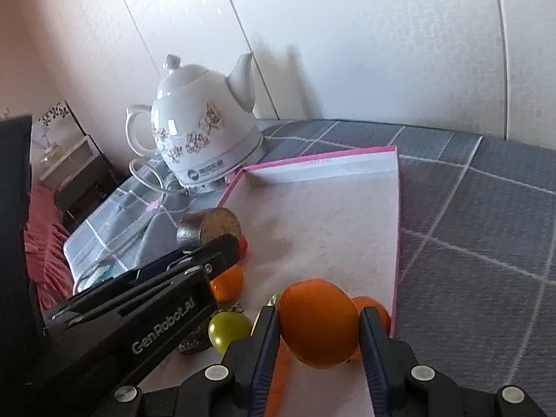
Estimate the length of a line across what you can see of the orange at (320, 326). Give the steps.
True span ≈ 3.7 cm
Endpoints: (312, 279), (327, 367)
Span in pixels = √((327 - 312)² + (367 - 279)²) = 89 px
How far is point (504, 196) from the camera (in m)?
0.251
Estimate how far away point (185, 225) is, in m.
0.180
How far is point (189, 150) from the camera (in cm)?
37.4
